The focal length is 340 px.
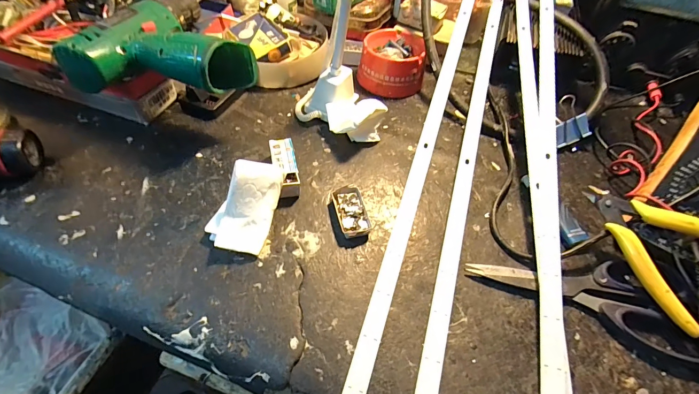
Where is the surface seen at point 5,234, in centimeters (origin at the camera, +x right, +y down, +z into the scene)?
(-28.3, 3.1, 27.7)

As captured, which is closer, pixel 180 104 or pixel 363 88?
pixel 180 104

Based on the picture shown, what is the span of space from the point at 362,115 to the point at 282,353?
22.3 cm

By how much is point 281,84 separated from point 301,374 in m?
0.319

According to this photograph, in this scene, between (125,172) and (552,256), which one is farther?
(125,172)

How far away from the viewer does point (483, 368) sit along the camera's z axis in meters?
0.239

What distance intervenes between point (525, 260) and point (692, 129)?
0.181m

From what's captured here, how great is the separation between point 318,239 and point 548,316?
18.5cm

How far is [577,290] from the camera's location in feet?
0.886

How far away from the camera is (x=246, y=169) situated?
0.881 ft

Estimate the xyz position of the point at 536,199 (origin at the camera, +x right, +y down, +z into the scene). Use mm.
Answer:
(167, 2, 302)

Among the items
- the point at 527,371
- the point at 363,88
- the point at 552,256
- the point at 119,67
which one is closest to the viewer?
the point at 527,371

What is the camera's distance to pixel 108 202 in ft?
0.982

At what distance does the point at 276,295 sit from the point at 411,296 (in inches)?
4.13

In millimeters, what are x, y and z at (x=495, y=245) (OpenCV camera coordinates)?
(130, 43, 301)

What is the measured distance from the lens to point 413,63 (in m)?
0.404

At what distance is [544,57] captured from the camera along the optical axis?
388 mm

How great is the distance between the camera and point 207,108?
378 millimetres

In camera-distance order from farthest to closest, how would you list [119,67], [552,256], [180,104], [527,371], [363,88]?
[363,88], [180,104], [119,67], [552,256], [527,371]

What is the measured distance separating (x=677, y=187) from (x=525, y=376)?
21.0 centimetres

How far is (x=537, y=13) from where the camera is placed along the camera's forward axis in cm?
43.1

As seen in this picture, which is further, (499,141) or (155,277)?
(499,141)

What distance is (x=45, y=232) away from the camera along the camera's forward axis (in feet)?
0.912
